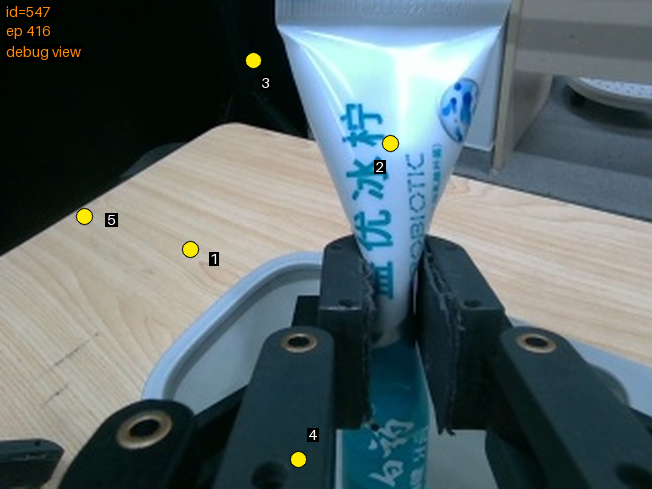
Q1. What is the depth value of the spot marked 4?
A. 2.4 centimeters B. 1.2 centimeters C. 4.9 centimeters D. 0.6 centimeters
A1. C.

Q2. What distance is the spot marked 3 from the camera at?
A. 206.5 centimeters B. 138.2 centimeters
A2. B.

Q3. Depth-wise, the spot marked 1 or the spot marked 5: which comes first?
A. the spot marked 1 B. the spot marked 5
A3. A.

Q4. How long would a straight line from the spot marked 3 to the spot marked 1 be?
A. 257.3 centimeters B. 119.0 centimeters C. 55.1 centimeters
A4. B.

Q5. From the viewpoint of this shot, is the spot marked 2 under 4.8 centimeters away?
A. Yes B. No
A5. B.

